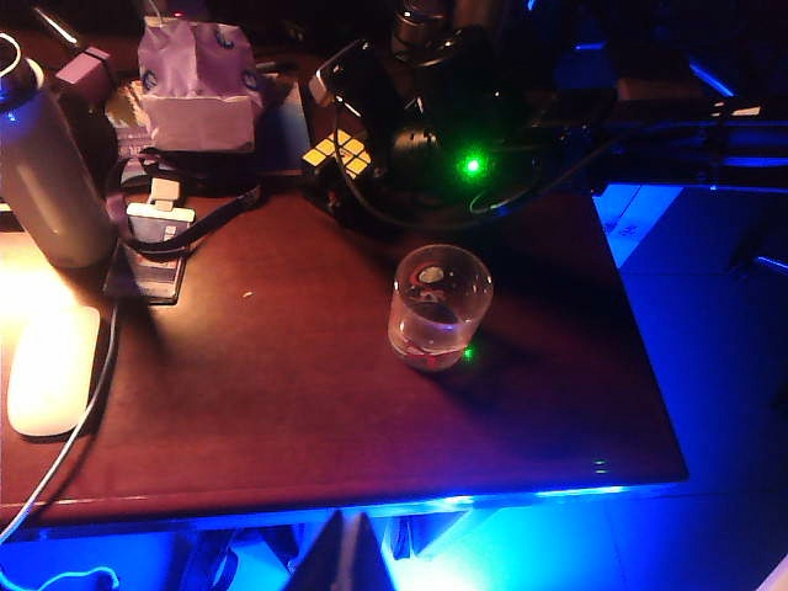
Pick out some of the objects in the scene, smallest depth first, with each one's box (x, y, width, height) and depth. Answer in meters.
- metal water bottle: [0, 33, 116, 235]; 0.423 m
- white computer mouse: [7, 305, 93, 131]; 0.445 m
- clear drinking glass: [388, 244, 104, 128]; 0.472 m
- pink tissue pack: [138, 20, 125, 133]; 0.525 m
- small pink box: [55, 47, 61, 58]; 0.594 m

